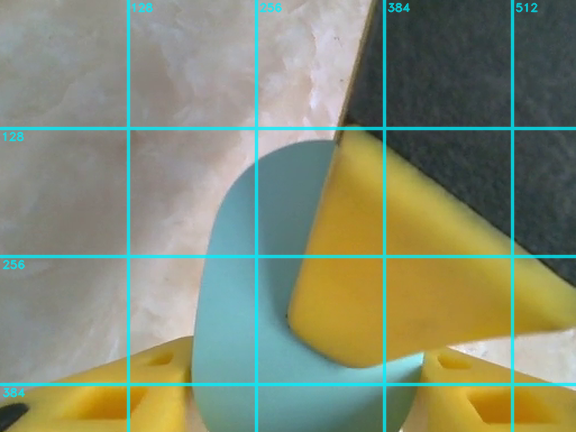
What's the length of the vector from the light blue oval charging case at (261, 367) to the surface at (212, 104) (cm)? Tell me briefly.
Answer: About 22.3cm apart.
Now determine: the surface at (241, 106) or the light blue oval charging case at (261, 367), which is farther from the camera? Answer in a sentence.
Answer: The surface at (241, 106) is the more distant one.
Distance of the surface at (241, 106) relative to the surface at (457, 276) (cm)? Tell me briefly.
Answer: 24.4cm or so.
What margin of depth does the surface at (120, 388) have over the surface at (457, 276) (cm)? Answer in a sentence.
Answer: My estimate is 2.1cm.
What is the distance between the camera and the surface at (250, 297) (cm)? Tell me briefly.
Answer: Somewhere near 7.4cm.
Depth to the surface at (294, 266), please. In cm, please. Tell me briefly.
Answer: About 7.4cm.
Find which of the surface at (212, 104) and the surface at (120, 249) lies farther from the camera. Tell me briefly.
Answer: Looks like the surface at (212, 104).
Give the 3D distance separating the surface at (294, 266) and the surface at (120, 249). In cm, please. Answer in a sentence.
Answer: I get 17.4cm.
